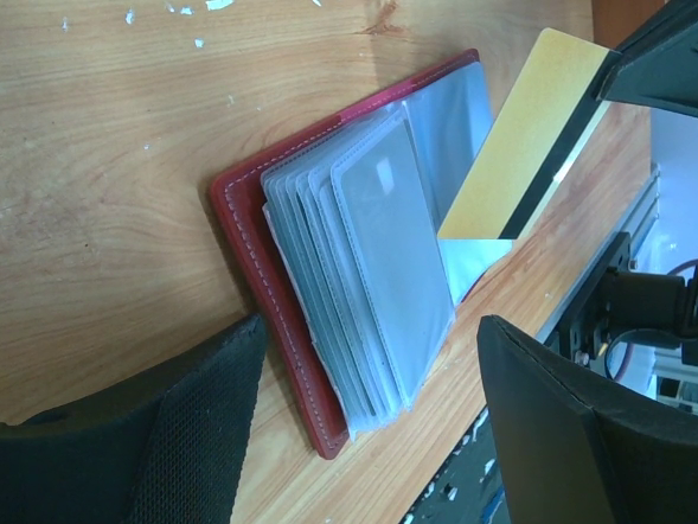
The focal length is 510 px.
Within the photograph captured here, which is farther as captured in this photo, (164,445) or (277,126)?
(277,126)

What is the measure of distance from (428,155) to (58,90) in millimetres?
130

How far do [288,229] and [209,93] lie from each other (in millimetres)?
41

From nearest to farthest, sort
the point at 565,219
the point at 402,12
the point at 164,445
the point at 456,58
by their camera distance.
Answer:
the point at 164,445
the point at 402,12
the point at 456,58
the point at 565,219

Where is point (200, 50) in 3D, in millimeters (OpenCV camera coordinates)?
(-38, -54, 132)

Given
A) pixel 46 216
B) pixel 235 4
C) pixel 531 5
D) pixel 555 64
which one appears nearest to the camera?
pixel 46 216

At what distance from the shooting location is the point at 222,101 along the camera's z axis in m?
0.139

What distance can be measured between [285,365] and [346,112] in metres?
0.086

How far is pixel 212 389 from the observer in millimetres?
109

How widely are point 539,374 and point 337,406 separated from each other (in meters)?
0.089

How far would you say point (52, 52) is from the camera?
4.19 inches

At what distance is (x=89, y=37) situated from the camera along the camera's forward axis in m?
0.111

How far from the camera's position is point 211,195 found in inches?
5.40

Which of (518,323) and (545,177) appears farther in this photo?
(518,323)

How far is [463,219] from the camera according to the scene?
0.664 feet

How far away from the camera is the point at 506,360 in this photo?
116 mm

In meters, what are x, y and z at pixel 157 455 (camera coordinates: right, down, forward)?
(-0.030, 0.031, 0.082)

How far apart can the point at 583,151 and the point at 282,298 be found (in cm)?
32.5

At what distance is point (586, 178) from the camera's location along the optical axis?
399mm

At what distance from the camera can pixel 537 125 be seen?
0.604 feet

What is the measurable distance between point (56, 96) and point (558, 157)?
171mm

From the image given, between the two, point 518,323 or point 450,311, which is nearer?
point 450,311

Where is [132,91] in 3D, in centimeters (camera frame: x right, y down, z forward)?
(-5.0, -3.9, 12.0)
